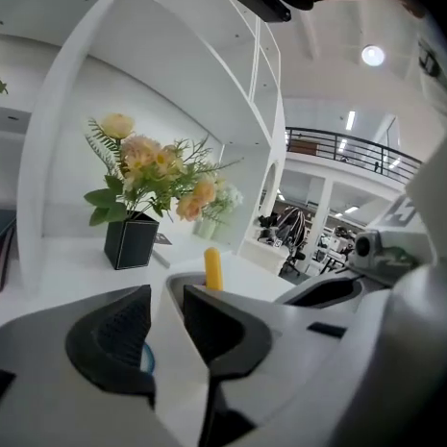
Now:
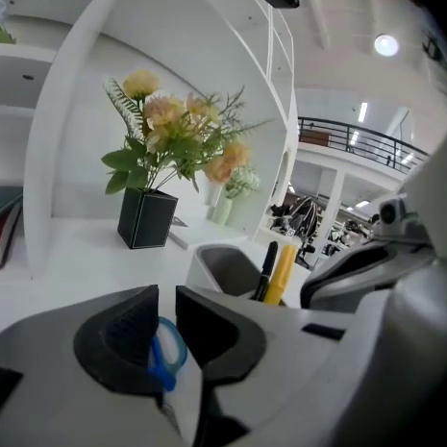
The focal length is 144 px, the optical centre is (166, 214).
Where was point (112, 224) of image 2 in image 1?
[99, 244]
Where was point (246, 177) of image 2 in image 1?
[229, 194]
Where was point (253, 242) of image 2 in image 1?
[237, 256]
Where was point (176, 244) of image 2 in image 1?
[159, 263]
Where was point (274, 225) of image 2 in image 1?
[261, 236]
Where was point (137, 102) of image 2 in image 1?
[116, 140]
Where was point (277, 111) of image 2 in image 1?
[260, 129]
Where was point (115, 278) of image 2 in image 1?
hidden
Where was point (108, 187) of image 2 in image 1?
[91, 219]
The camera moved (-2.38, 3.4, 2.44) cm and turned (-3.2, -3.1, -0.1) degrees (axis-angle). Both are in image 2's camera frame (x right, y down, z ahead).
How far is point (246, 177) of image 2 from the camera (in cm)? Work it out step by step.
Same point in image 1: (229, 194)
Lens distortion: too large to triangulate
Depth: about 51.9 cm
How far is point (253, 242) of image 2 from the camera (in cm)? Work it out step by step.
Same point in image 1: (237, 256)
Lens distortion: too large to triangulate
Depth: about 56.7 cm
